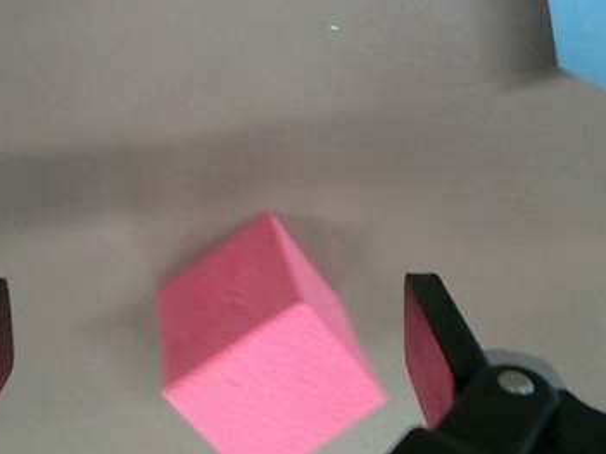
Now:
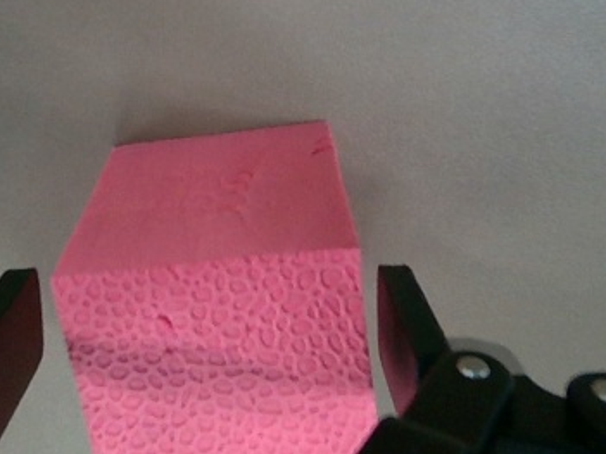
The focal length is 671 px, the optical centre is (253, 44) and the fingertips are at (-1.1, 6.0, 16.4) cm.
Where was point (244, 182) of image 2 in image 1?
[236, 280]
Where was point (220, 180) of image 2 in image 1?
[222, 285]
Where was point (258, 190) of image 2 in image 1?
[245, 283]
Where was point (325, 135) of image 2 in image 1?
[270, 223]
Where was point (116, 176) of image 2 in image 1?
[169, 309]
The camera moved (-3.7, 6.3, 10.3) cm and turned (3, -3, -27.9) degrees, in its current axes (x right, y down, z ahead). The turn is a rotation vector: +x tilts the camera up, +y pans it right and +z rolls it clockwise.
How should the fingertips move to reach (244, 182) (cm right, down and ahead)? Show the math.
In image 1: (236, 280)
Lens distortion: small
Without the rotation = (236, 280) rotated by (-3, 3, 27.9) degrees = (151, 290)
Parallax in y = 290 - 182 = 108 px
Pixels from centre = 290 - 44 = 246 px
Depth = (focal length · move down - pixels from centre · move ahead) / parallax = (671 · 6.3 - 246 · 10.3) / 108 = (4227.3 - 2533.8) / 108 = 1693.5 / 108 = 15.7 cm
Right of the camera = (x - centre x) · depth / focal length = (244 - 253) · 15.7 / 671 = -0.2 cm
Down from the camera = (y - centre y) · depth / focal length = (182 - 44) · 15.7 / 671 = 3.2 cm
From the fingertips = (right, down, depth) - fingertips = (-0.2, 3.2, 15.7) - (-1.1, 6.0, 16.4) = (0.9, -2.8, -0.7) cm
If I closed now, would that point be between the fingertips? no
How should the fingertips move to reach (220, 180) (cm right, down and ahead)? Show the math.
In image 1: (222, 285)
Lens distortion: small
Without the rotation = (222, 285) rotated by (-3, 3, 27.9) degrees = (136, 288)
Parallax in y = 288 - 180 = 108 px
Pixels from centre = 288 - 44 = 244 px
Depth = (focal length · move down - pixels from centre · move ahead) / parallax = (671 · 6.3 - 244 · 10.3) / 108 = (4227.3 - 2513.2) / 108 = 1714.1 / 108 = 15.9 cm
Right of the camera = (x - centre x) · depth / focal length = (220 - 253) · 15.9 / 671 = -0.8 cm
Down from the camera = (y - centre y) · depth / focal length = (180 - 44) · 15.9 / 671 = 3.2 cm
From the fingertips = (right, down, depth) - fingertips = (-0.8, 3.2, 15.9) - (-1.1, 6.0, 16.4) = (0.3, -2.8, -0.5) cm
If I closed now, would that point be between the fingertips? no
